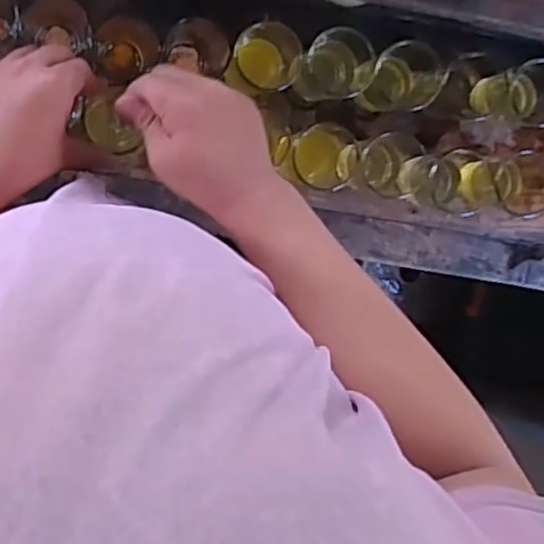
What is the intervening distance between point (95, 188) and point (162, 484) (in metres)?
0.318

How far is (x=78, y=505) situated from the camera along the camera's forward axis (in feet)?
0.798

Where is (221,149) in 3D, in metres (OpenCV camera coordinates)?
(-0.039, -0.092, 0.510)

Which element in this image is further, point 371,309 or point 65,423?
point 371,309

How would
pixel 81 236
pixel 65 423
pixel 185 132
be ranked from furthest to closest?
pixel 185 132 → pixel 81 236 → pixel 65 423

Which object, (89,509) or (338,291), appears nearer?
(89,509)

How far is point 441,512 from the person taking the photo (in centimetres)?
34.6

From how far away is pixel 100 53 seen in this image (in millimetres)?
613

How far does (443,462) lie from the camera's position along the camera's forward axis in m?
0.485

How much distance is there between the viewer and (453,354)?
1454 mm

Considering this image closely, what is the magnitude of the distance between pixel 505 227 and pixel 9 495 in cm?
61.7

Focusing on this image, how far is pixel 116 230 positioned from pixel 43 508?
0.650 ft

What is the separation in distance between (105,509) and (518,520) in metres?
0.257

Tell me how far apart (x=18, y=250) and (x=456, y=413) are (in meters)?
0.308

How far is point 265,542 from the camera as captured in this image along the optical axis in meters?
0.247

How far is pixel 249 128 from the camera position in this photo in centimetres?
52.8

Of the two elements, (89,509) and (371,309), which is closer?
(89,509)

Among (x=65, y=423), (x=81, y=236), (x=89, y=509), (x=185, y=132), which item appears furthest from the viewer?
(x=185, y=132)

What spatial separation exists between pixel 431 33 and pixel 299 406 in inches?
19.20

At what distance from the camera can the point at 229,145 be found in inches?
20.18

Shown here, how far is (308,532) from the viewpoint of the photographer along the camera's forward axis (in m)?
0.256

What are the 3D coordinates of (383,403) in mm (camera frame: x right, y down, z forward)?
(72, 88, 501)

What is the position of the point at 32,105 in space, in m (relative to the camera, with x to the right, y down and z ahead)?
(-0.174, -0.121, 0.469)
